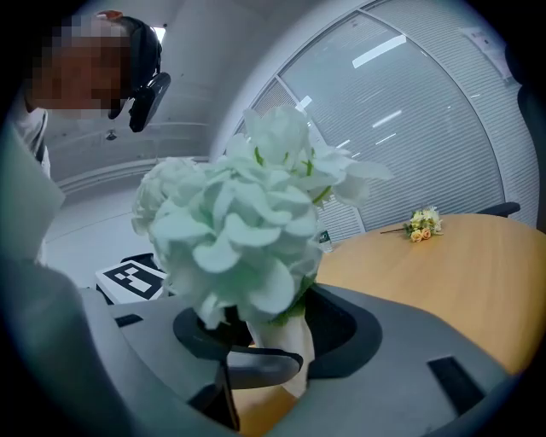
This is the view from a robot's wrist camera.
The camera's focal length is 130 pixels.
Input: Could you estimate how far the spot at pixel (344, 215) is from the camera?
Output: Approx. 0.898 meters
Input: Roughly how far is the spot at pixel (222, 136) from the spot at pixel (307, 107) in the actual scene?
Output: Approx. 1.532 meters
